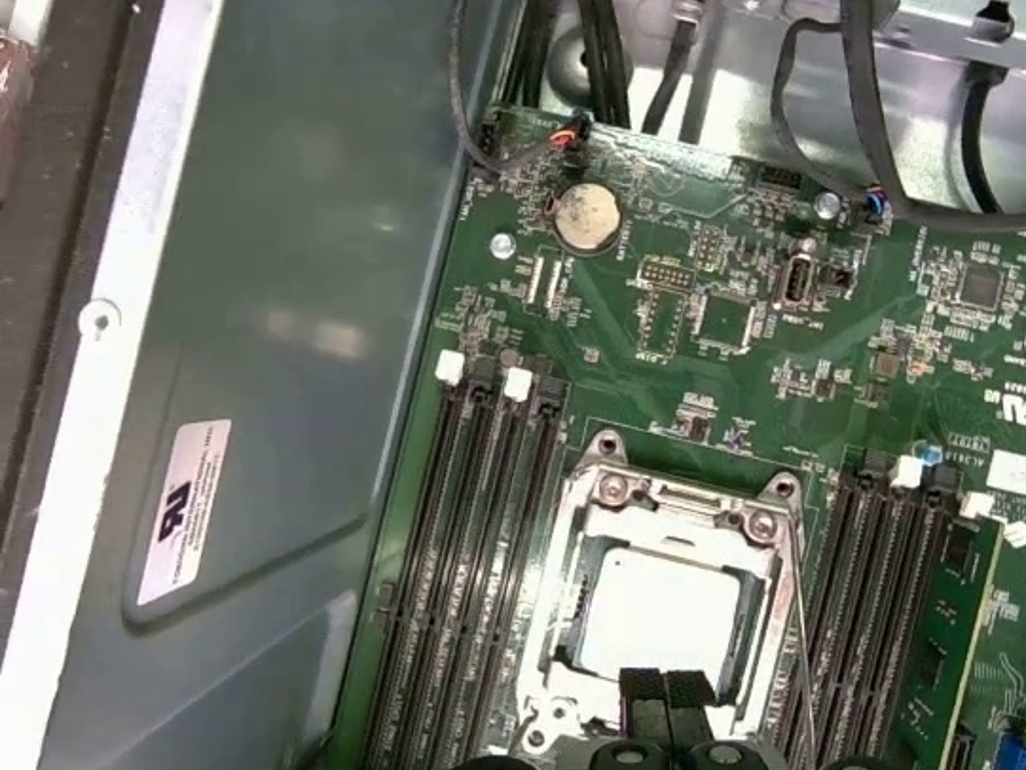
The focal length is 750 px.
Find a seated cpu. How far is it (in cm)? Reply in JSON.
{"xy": [655, 609], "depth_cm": 22.4}
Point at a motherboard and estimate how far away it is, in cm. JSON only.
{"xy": [759, 325], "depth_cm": 23.2}
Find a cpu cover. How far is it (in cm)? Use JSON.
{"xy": [687, 492], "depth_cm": 22.7}
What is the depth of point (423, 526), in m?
0.23
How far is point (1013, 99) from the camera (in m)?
0.24
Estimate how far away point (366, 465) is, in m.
0.22
